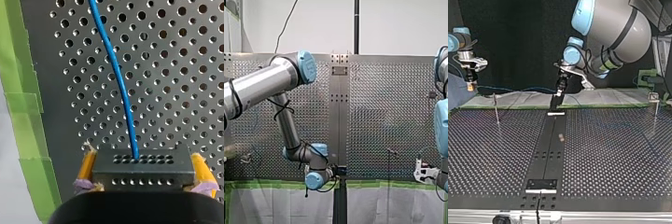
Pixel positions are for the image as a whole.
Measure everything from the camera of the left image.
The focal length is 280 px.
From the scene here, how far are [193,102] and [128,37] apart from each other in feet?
0.331

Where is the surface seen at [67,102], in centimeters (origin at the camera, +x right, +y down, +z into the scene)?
(-5.2, -1.1, 33.8)

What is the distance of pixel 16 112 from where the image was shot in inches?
14.02

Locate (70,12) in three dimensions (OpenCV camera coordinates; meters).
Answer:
(-0.042, -0.101, 0.295)

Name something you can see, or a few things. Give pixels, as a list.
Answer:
- thin blue cable [121, 84]
- dark grey rectangular connector [142, 164]

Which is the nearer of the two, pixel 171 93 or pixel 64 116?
pixel 171 93

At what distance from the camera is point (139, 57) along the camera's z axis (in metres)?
0.301

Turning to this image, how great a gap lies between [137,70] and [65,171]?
170mm

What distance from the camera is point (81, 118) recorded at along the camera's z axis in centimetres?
34.3

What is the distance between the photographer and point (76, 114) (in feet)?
1.125

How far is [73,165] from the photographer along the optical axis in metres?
0.375

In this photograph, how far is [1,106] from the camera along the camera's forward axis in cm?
35.8

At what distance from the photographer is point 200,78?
0.979 ft

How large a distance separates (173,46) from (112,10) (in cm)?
7.1

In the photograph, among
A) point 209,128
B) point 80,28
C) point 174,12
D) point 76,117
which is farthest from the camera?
point 76,117

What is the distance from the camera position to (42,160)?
1.246 ft

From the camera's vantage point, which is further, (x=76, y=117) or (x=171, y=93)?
(x=76, y=117)

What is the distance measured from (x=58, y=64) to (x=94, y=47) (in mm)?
47
